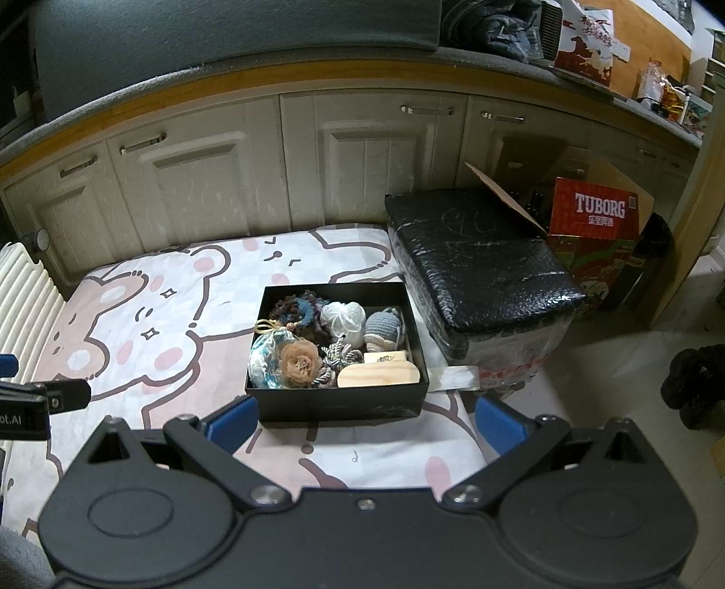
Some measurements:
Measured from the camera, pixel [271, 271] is 548 millimetres away.
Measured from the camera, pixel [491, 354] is 442 millimetres away.
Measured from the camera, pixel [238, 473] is 60 millimetres away.
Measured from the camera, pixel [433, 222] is 520 millimetres away.
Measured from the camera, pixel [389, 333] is 413 millimetres away.
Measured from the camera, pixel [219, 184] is 510 millimetres away.
